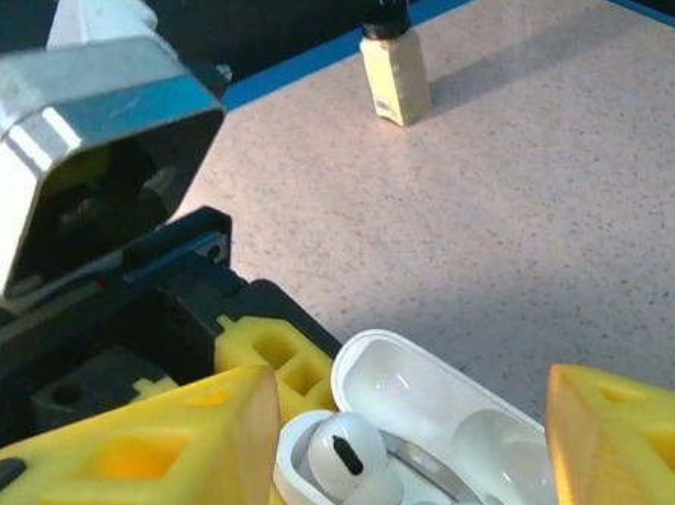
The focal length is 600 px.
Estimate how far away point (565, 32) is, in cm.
64.5
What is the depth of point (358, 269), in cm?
44.6
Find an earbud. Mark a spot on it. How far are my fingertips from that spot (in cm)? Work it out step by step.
Where the fingertips would meet: pixel (411, 396), depth ≈ 9.3 cm
Earbud: pixel (348, 458), depth ≈ 11.7 cm
Ahead = object depth - fingertip depth = 11.7 - 9.3 = 2.4 cm
Right of the fingertips ≈ -1.2 cm
Down from the fingertips ≈ 2.1 cm
Distance = sqrt(ahead^2 + right^2 + down^2) = sqrt(2.4^2 + (-1.2)^2 + 2.1^2) = 3.4 cm
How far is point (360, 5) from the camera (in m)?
0.734
